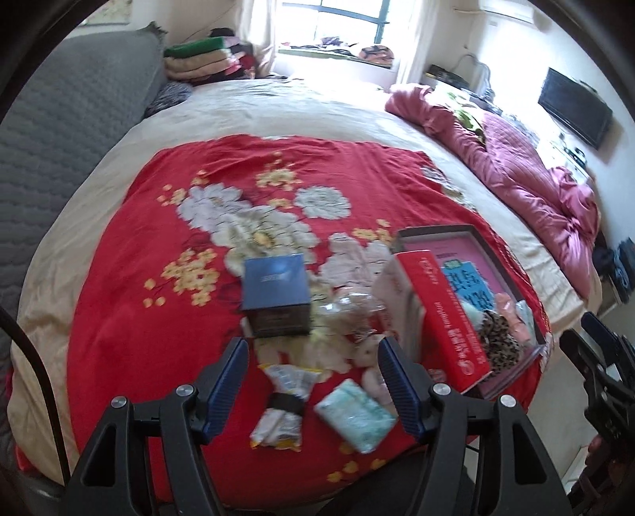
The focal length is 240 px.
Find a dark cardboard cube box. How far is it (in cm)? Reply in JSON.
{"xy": [276, 293], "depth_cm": 26.0}
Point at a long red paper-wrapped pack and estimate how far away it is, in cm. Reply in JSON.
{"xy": [441, 313], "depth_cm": 24.0}
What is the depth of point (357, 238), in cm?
40.4
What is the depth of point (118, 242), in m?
0.320
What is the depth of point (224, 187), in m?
0.458
